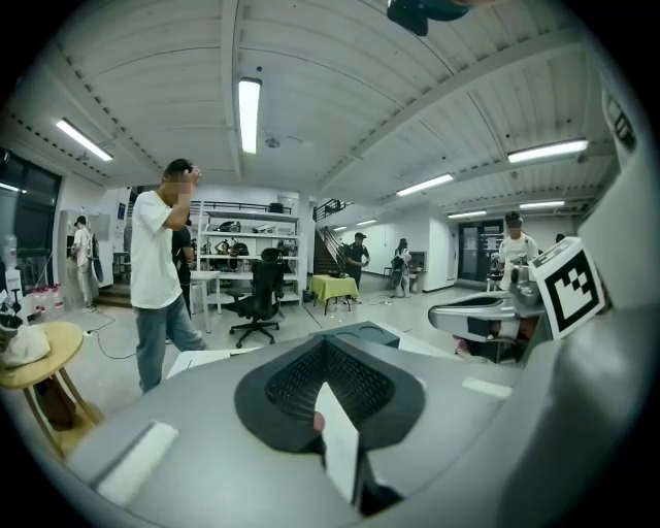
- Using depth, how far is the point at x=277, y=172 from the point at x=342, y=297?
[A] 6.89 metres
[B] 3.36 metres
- B
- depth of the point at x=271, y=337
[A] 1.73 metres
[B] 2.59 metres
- A
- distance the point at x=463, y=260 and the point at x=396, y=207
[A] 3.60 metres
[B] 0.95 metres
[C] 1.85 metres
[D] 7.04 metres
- A
